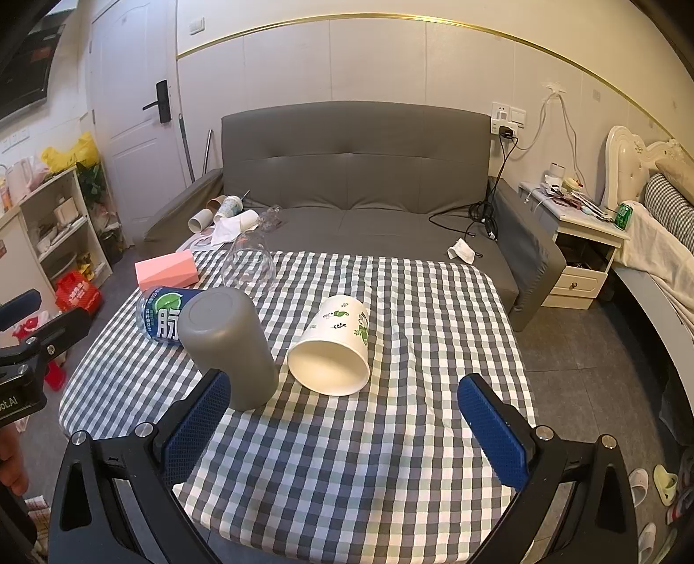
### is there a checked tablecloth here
yes

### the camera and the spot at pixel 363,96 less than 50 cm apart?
no

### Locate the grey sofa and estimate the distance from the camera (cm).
354,173, 103.2 cm

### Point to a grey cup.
227,345

